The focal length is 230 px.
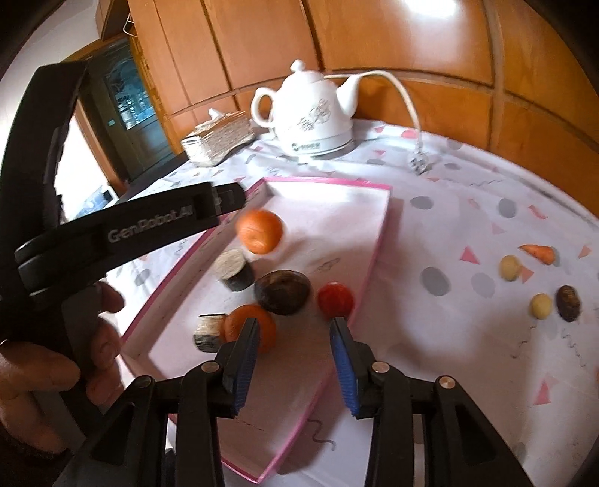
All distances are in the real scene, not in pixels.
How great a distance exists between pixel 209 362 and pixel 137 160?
444.1 centimetres

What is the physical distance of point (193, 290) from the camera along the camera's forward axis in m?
0.236

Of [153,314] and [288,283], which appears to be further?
[153,314]

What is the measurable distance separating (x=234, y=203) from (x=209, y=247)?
0.137 meters

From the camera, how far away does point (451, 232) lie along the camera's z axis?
0.690 feet

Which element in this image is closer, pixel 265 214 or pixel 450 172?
pixel 265 214

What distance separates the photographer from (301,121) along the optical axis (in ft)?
1.117

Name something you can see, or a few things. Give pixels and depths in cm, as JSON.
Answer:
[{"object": "patterned worktop cloth", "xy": [449, 232], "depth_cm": 21.0}]

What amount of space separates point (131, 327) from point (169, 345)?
1.81 inches

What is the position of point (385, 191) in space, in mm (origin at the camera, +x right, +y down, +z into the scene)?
(103, -78, 238)

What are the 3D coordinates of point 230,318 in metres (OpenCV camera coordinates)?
(-0.046, 0.042, 0.160)

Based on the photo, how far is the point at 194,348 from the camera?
186mm

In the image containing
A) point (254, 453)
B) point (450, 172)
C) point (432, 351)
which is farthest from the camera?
point (450, 172)

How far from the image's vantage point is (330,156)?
38.7 cm

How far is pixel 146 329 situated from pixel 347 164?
0.352 m

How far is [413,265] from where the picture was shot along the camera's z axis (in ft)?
0.636

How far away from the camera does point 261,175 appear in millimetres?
396

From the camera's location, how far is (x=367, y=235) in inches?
9.18
